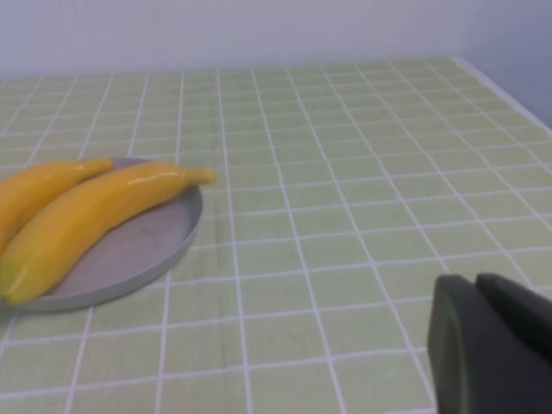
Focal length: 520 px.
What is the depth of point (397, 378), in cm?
30.0
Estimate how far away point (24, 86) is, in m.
0.697
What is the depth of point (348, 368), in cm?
30.6
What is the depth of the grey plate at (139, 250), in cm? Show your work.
True size ≈ 13.3 cm
Edge pixels: (41, 310), (200, 214)
Apparent size = √((200 − 41)² + (310 − 214)²) = 186 px
Depth = focal length × true size ÷ apparent size = 520 × 13.3 ÷ 186 = 37.2 cm
